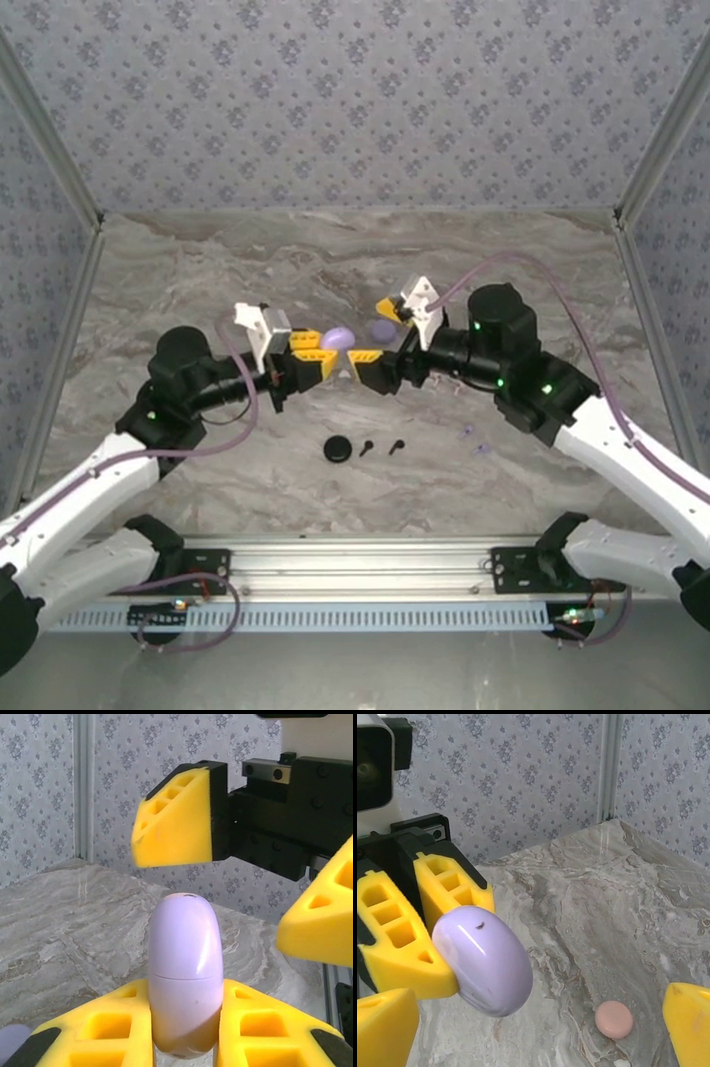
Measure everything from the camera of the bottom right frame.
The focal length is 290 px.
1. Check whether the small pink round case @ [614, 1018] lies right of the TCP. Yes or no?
Yes.
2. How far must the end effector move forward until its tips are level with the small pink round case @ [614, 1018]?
20.0 cm in the pointing direction.
